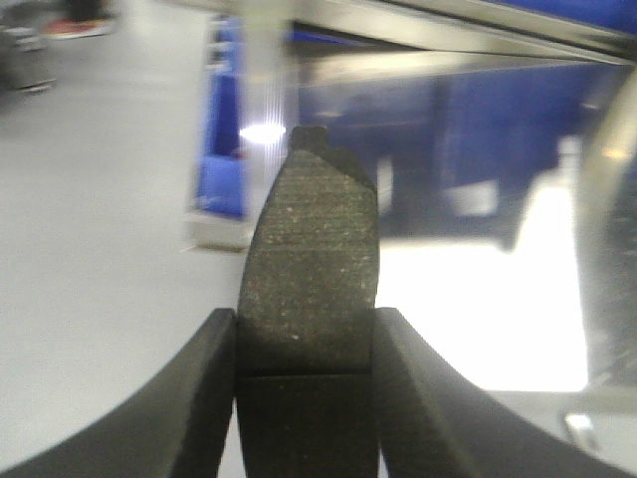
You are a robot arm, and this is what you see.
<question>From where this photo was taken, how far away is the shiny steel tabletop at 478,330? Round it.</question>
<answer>36 cm</answer>
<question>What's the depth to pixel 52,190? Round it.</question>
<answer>156 cm</answer>
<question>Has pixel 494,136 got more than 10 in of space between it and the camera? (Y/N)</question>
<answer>Y</answer>
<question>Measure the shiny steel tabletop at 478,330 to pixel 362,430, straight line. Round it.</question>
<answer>27 cm</answer>
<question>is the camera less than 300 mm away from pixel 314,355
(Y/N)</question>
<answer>Y</answer>
